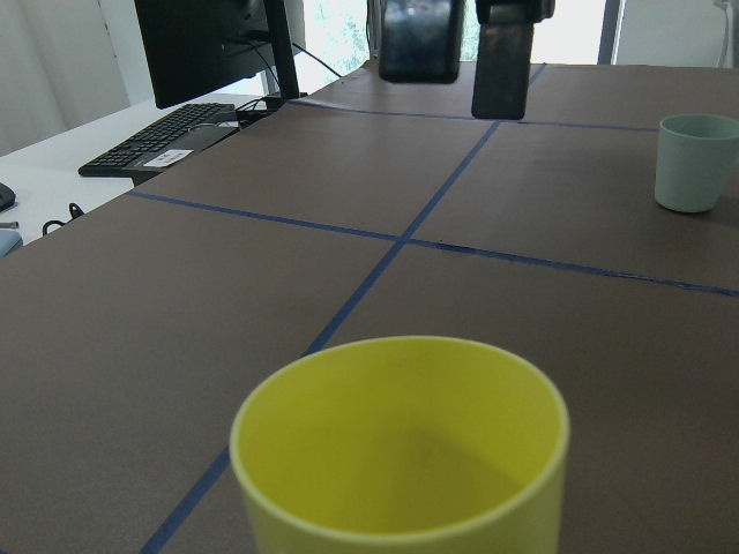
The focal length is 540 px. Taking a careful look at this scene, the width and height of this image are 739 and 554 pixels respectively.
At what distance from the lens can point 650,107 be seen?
0.837m

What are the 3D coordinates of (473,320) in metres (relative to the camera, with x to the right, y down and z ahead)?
(0.085, 0.033, 0.434)

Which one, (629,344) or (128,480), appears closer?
(128,480)

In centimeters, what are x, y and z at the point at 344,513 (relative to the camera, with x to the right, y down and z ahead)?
(-0.7, 6.7, 15.3)

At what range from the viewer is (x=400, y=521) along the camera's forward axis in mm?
158

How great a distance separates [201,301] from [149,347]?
0.219ft

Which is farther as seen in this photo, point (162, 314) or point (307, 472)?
point (162, 314)

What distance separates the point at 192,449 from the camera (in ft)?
1.135

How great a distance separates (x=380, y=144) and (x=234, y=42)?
42.5 cm

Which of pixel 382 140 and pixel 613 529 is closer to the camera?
pixel 613 529

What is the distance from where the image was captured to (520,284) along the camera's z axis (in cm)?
47.2

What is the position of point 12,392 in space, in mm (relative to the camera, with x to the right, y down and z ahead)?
(-270, 86, 403)

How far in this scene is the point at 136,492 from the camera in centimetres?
32.2

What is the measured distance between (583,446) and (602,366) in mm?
76

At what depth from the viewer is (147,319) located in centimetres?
46.9

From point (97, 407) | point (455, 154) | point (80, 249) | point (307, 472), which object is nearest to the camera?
point (307, 472)

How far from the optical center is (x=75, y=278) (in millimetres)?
536

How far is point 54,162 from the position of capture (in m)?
1.098

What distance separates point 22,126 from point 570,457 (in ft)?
7.920

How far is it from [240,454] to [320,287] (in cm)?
36.8

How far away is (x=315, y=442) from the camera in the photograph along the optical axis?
0.492ft

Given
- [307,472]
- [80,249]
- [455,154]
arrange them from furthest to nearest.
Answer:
[455,154]
[80,249]
[307,472]

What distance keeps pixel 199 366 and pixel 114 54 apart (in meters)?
1.936
